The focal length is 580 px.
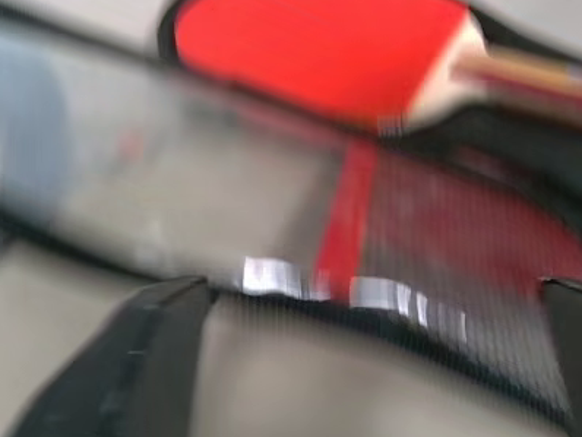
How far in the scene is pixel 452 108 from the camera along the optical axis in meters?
0.269

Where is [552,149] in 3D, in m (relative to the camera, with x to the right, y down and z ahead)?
(0.115, -0.030, 0.247)

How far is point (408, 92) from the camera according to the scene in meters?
0.280

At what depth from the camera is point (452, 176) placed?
22.7cm

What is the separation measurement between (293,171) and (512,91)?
0.368 feet

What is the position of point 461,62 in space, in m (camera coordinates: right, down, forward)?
(0.083, -0.076, 0.279)

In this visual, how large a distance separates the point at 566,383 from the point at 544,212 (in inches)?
5.61

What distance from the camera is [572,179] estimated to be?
0.232 metres

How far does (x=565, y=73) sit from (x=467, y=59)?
0.046 m

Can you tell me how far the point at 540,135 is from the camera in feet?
0.838

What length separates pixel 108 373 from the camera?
0.067m

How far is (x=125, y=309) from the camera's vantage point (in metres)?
0.080

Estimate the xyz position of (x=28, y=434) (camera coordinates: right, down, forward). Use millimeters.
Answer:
(-28, 23, 62)

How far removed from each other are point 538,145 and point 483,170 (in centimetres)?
3.5

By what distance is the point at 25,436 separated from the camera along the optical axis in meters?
0.062

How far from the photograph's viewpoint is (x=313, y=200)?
0.780 feet
